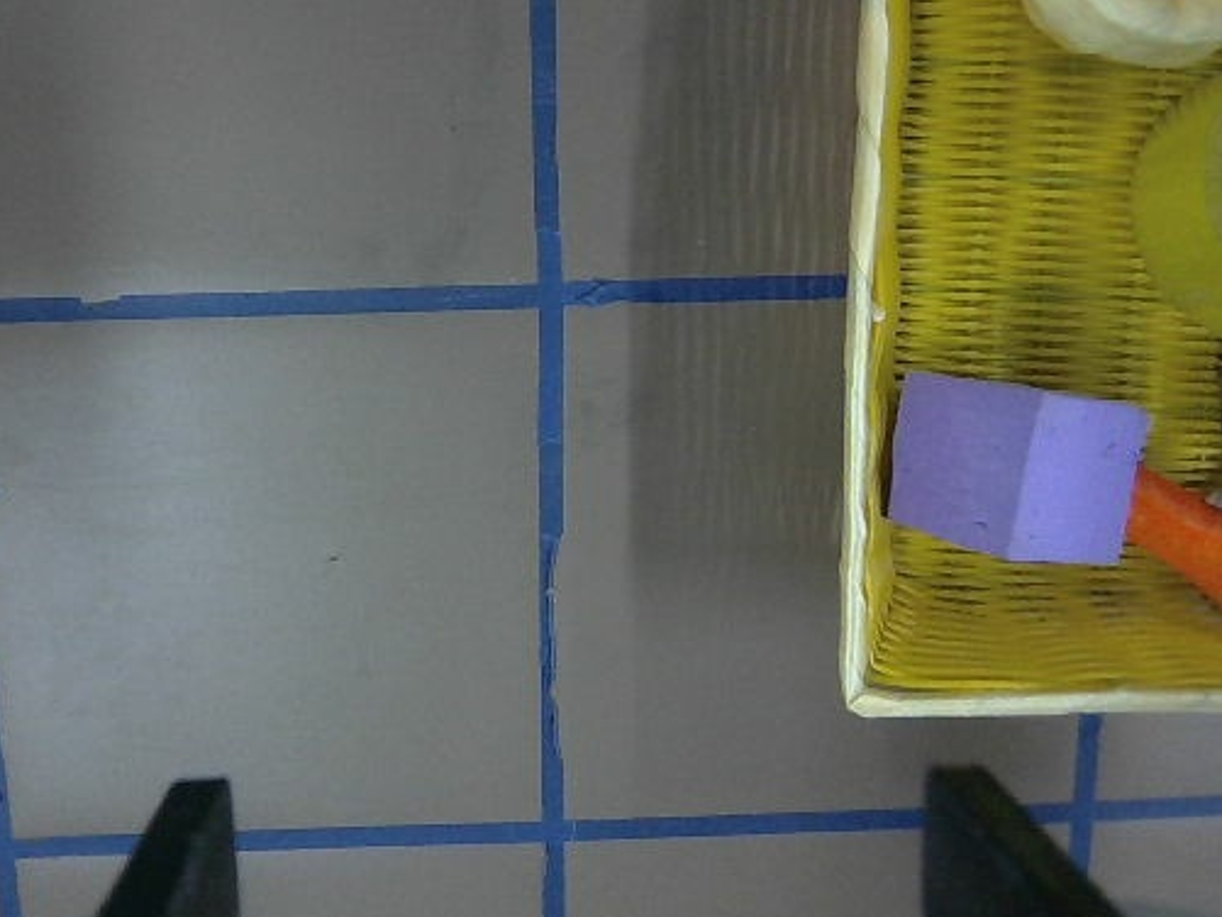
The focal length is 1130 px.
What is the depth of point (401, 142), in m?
0.448
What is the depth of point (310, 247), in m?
0.454
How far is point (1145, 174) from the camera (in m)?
0.440
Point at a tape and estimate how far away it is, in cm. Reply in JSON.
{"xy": [1196, 210], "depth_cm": 40.5}
